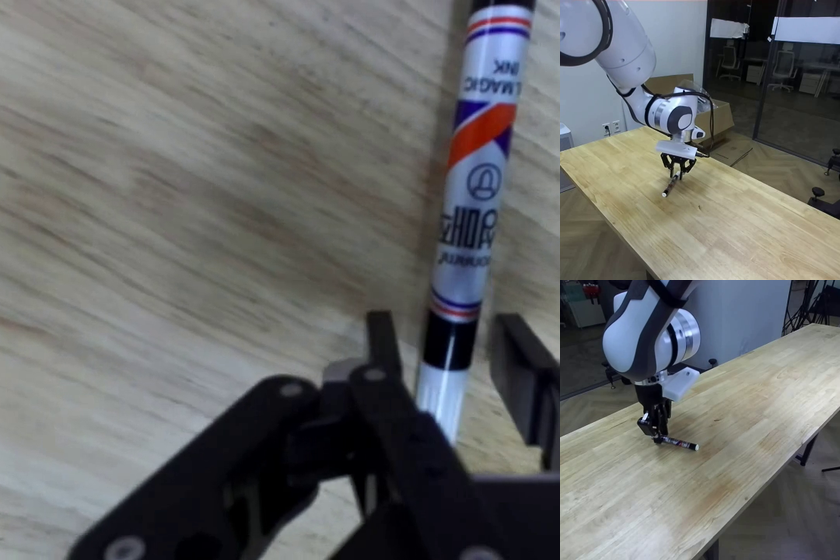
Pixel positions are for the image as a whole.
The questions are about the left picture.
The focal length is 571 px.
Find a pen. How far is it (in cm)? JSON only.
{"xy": [471, 195], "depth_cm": 14.8}
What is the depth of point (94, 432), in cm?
17.6
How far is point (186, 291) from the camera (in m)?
0.16
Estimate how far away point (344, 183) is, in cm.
15.9
